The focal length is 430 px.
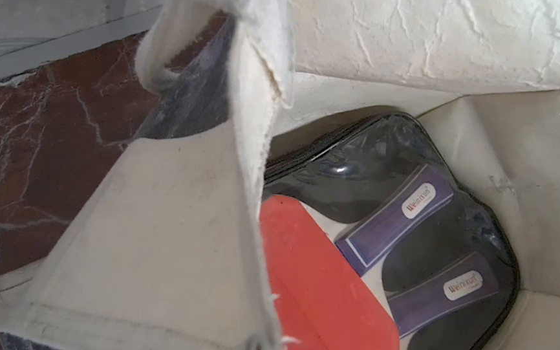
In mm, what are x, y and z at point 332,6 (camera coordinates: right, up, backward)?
(23, 72, -202)

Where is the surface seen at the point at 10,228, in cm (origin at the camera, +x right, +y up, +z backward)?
(-20.9, -3.9, -32.3)

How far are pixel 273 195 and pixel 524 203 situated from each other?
0.179 m

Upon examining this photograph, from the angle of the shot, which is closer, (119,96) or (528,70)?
(528,70)

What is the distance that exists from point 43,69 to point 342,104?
260 mm

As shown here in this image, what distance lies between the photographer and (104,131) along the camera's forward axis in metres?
0.369

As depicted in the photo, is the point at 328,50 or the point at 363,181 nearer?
the point at 328,50

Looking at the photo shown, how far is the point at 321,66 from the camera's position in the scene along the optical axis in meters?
0.240

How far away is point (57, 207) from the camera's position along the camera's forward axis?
13.31 inches

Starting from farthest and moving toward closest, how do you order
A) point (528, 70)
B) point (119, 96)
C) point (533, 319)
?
1. point (119, 96)
2. point (533, 319)
3. point (528, 70)

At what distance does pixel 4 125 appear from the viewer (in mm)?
344

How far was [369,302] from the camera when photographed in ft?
0.921

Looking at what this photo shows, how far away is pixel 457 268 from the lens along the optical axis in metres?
0.317

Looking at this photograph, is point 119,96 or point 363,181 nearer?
point 363,181

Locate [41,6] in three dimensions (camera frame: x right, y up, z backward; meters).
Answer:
(-0.206, 0.135, -0.362)

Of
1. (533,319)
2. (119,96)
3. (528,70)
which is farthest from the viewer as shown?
(119,96)

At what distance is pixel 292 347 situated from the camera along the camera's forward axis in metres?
0.255

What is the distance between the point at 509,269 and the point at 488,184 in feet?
0.196

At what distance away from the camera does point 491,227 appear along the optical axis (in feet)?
1.103

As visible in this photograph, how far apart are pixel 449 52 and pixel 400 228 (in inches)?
5.20

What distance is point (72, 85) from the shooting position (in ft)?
1.218

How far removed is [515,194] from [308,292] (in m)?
0.168
